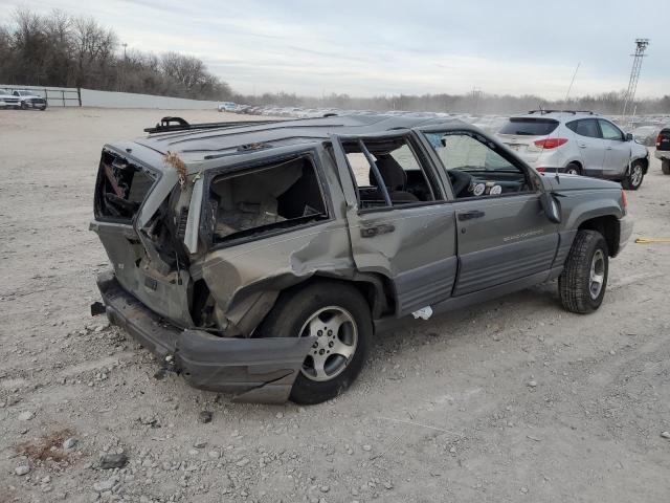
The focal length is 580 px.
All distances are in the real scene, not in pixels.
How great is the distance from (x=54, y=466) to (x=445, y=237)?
278 centimetres

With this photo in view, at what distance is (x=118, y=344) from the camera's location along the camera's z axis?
4.44 m

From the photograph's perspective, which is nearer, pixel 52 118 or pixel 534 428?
pixel 534 428

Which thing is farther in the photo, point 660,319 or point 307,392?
point 660,319

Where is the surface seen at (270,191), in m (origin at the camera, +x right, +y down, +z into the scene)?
(-0.41, -0.38, 3.69)

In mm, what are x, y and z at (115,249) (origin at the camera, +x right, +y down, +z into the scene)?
(-1523, -11, 4035)

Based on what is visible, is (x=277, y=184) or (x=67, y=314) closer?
(x=277, y=184)

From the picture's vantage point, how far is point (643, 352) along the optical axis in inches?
181

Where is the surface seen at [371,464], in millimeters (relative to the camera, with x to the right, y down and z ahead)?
(196, 1155, 3148)

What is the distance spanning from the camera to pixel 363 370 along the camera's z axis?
4168mm

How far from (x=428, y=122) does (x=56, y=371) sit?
3.21 metres

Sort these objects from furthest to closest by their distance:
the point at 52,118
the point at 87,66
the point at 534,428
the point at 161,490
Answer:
the point at 87,66
the point at 52,118
the point at 534,428
the point at 161,490

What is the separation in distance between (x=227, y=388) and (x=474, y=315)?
272 centimetres

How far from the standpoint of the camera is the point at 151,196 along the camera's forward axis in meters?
3.23

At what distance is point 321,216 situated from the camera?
3.58m

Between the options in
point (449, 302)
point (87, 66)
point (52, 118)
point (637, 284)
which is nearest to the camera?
point (449, 302)

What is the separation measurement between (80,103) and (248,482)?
6173cm

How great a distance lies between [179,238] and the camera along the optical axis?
3182 mm

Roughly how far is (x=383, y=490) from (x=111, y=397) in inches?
73.7

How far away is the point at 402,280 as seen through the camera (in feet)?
12.7

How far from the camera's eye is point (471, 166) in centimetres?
510

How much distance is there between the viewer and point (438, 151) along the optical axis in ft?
14.2

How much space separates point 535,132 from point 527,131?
0.16m
